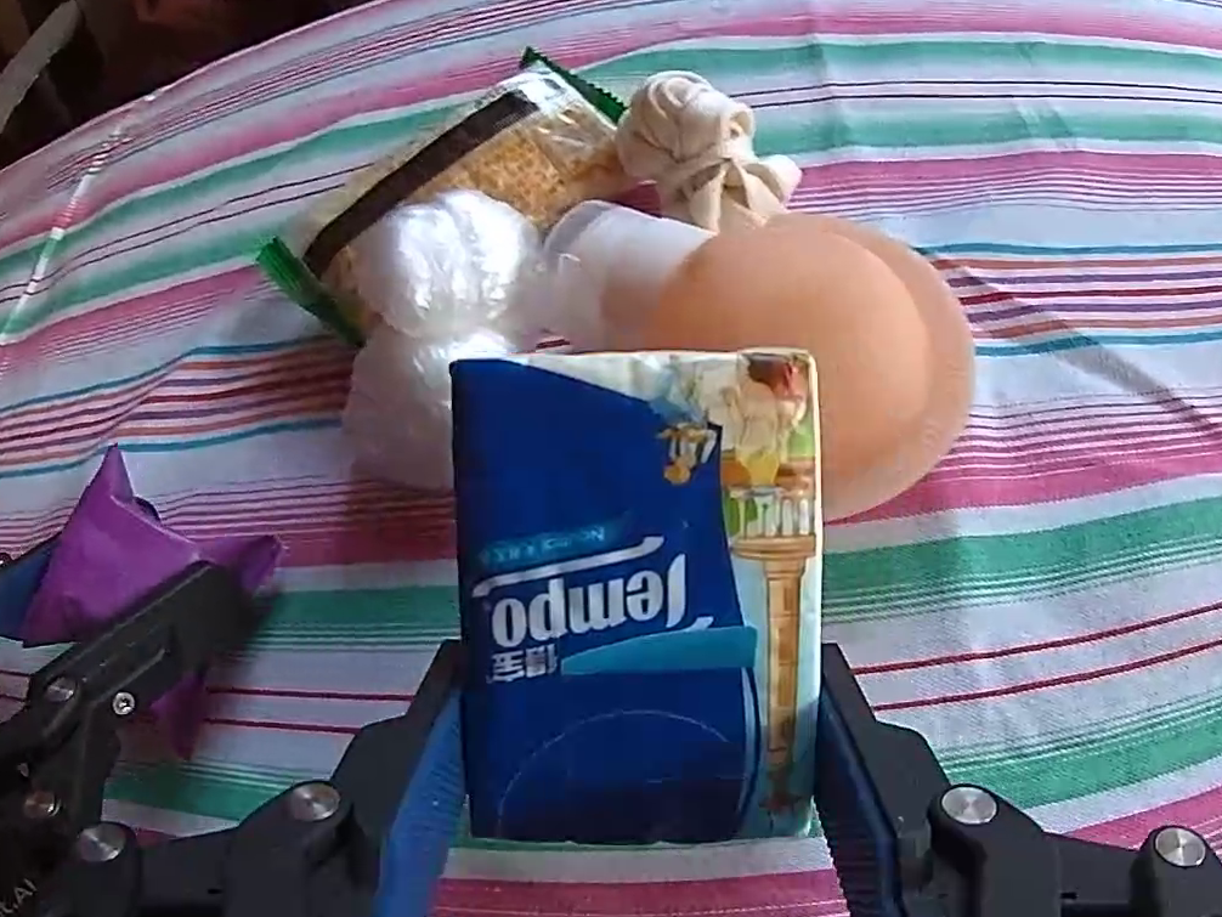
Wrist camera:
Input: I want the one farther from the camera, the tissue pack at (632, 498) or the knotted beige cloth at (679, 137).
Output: knotted beige cloth
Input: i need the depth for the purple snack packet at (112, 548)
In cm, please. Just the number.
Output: 14.0
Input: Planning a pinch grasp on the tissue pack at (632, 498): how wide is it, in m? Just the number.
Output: 0.050
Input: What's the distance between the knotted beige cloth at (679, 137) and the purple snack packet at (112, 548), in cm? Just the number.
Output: 16.9
